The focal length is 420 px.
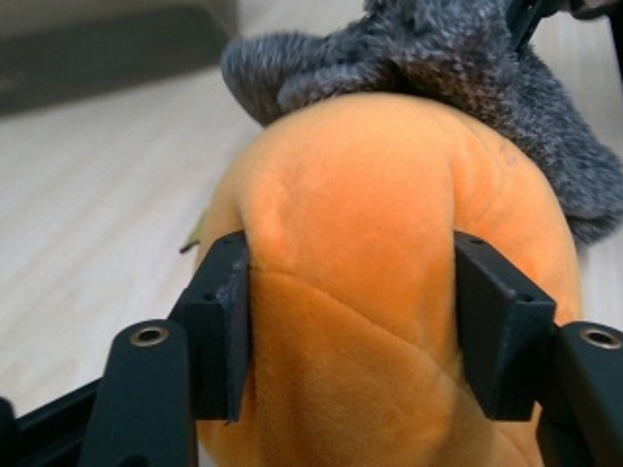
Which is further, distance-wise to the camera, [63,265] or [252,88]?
[63,265]

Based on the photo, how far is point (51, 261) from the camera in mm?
206

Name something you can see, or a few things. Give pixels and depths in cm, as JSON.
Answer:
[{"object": "round orange plush toy", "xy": [384, 234], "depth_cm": 8.8}]

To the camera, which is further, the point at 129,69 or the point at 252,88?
the point at 129,69

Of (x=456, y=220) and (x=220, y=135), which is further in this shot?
(x=220, y=135)

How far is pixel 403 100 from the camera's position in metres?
0.125

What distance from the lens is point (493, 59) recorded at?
12.9cm

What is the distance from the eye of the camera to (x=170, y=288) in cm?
19.6

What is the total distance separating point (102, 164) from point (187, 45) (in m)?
0.108

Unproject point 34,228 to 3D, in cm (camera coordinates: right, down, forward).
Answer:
(-14.5, -0.3, 21.9)

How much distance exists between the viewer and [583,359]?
2.38 inches

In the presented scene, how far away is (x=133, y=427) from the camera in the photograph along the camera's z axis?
0.157 feet

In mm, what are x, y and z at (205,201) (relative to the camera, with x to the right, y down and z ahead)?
(-58, -18, 231)

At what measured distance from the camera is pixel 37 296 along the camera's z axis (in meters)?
0.193

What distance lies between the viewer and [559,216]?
115mm

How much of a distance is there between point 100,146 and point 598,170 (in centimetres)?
26.6

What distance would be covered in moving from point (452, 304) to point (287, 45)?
0.373 feet

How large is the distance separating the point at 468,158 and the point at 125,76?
26.9 centimetres
